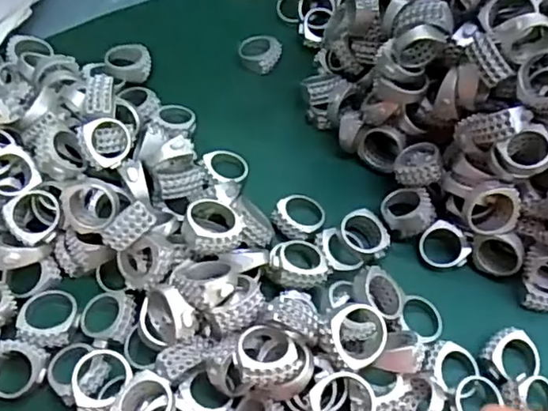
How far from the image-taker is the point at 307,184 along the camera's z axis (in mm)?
295

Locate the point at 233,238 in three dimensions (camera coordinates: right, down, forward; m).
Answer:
(-0.017, 0.014, 0.244)

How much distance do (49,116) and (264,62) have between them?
0.392 ft

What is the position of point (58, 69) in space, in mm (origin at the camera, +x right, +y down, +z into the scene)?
(-109, -69, 299)

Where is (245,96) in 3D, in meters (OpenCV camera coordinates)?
(-0.016, -0.060, 0.324)

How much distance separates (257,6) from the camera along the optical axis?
36.0cm

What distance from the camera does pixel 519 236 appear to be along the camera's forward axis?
26.1 cm

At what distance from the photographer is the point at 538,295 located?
262 mm

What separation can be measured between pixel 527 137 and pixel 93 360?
20.4 cm

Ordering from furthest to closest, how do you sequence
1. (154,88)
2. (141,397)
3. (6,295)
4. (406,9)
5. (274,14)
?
(274,14)
(154,88)
(406,9)
(6,295)
(141,397)

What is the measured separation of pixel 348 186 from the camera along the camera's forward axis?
296 mm

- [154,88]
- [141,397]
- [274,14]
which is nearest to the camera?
[141,397]

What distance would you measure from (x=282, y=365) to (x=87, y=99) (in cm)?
14.9

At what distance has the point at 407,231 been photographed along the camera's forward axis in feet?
0.908

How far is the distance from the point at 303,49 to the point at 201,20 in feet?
0.216

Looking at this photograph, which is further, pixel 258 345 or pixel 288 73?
pixel 288 73

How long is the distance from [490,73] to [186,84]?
0.160 meters

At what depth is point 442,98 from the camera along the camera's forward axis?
261 millimetres

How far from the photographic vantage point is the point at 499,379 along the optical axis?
244 mm

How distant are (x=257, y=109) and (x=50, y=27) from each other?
0.127m

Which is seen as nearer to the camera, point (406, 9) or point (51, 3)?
point (406, 9)

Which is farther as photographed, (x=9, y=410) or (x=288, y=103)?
(x=288, y=103)

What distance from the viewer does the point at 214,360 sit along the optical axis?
0.224 meters
